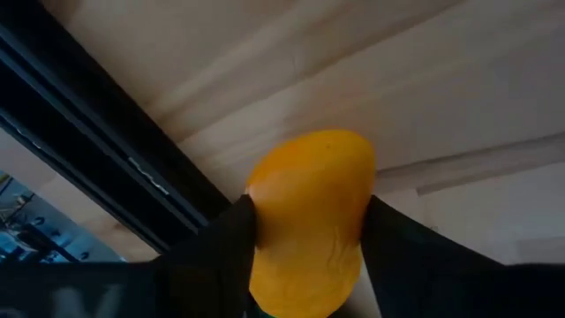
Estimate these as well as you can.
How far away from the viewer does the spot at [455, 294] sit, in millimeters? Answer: The depth is 55 mm.
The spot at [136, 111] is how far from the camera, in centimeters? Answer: It's roughly 13.4 cm from the lens.
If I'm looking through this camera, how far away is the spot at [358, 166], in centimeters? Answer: Somewhere near 9.6 cm.
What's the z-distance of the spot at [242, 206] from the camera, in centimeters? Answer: Estimated at 9.3 cm.
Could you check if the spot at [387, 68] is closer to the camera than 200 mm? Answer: Yes
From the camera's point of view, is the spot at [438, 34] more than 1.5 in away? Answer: Yes
